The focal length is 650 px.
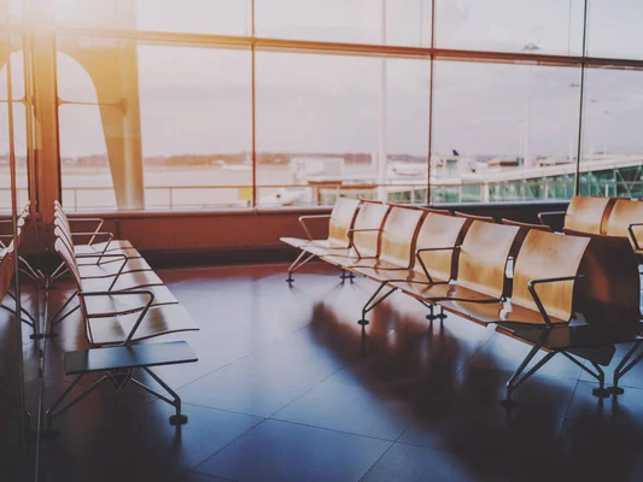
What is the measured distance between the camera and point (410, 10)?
890cm

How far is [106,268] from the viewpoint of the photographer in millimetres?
4951

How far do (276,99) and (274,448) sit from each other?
20.4 feet

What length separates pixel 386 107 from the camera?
10.9m

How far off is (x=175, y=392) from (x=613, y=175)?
9.33 meters

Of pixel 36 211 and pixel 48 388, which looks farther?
pixel 36 211

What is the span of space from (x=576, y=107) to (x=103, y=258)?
755cm

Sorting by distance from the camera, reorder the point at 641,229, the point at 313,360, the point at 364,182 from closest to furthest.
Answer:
the point at 313,360 < the point at 641,229 < the point at 364,182

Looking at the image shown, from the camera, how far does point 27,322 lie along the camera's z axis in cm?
452

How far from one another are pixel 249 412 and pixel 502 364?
1.70 m

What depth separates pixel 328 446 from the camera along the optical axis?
2.91 metres

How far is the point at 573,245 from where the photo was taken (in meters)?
3.60

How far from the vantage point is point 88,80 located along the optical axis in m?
7.62

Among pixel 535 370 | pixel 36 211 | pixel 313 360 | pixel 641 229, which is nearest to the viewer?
pixel 535 370

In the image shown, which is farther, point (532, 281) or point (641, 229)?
point (641, 229)

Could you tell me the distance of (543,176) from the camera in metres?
10.8

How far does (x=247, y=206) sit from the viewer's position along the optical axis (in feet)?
27.9

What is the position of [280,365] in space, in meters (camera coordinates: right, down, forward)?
(-0.25, 0.77, 4.05)

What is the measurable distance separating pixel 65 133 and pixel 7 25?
5581 mm

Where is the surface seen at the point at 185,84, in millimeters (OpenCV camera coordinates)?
(-1746, -2001, 8349)

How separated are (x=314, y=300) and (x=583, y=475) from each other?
3.49 metres

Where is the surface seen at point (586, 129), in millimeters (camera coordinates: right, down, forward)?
(4025, -1693, 9986)

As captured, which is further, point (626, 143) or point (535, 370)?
point (626, 143)
